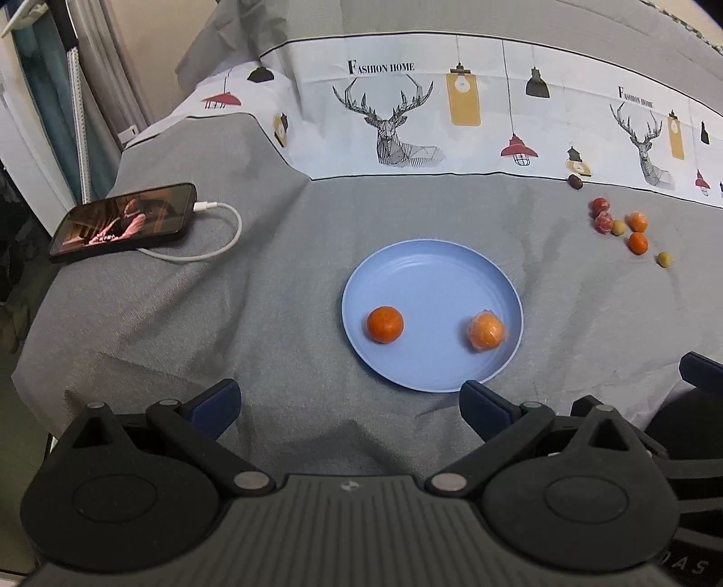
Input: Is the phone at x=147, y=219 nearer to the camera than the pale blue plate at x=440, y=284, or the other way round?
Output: When the pale blue plate at x=440, y=284 and the phone at x=147, y=219 are compared by distance to the camera, the closer is the phone.
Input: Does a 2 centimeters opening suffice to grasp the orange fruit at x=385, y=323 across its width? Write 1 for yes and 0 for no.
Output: 0
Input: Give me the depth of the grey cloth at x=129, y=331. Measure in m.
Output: The grey cloth at x=129, y=331 is at a depth of 0.203 meters.
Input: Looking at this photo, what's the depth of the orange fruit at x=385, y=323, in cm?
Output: The z-distance from the camera to the orange fruit at x=385, y=323 is 34.5 centimeters.
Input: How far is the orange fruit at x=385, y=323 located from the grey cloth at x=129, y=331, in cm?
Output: The actual distance between the orange fruit at x=385, y=323 and the grey cloth at x=129, y=331 is close to 24.1 centimeters.
